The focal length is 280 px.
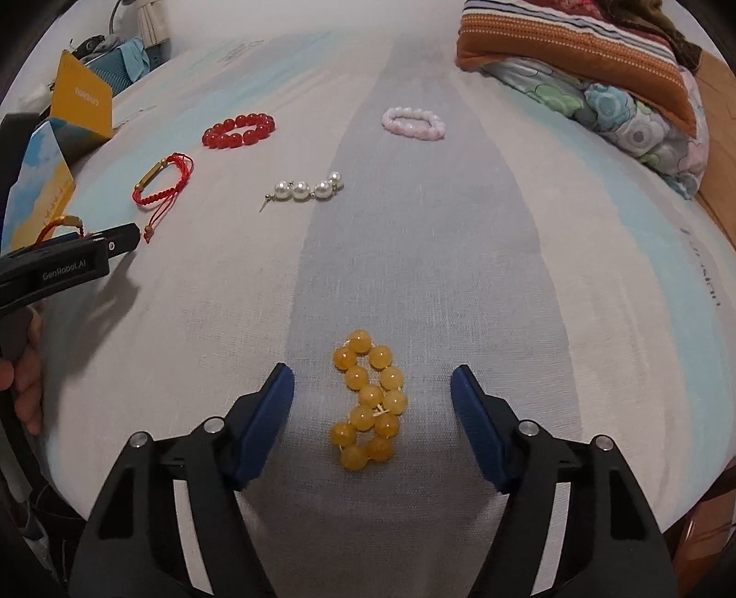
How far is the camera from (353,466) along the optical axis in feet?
0.300

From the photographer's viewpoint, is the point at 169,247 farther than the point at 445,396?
Yes

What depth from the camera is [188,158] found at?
183 millimetres

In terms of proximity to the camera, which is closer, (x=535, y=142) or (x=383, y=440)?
(x=383, y=440)

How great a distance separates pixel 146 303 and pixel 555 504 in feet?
0.758

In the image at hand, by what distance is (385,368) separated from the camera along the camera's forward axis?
113mm

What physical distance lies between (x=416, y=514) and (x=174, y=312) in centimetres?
14.5

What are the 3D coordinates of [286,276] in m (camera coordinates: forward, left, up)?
(0.135, 0.044, 0.012)

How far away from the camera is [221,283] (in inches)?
5.10

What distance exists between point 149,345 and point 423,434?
136 mm

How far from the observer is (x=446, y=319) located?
0.430ft

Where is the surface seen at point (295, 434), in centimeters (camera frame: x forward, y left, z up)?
(9.9, 3.1, -5.2)

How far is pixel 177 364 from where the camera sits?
10.6 centimetres

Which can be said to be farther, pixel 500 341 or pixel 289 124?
pixel 289 124

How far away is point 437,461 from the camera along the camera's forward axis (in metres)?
0.097

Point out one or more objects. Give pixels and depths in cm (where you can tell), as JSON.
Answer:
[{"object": "striped bedsheet", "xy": [414, 258], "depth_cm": 14.8}, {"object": "pearls", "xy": [306, 189], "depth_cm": 16.2}, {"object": "yellow bead bracelet", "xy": [370, 398]}]

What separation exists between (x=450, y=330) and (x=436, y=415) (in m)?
0.040

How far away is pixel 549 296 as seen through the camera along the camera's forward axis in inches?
5.66
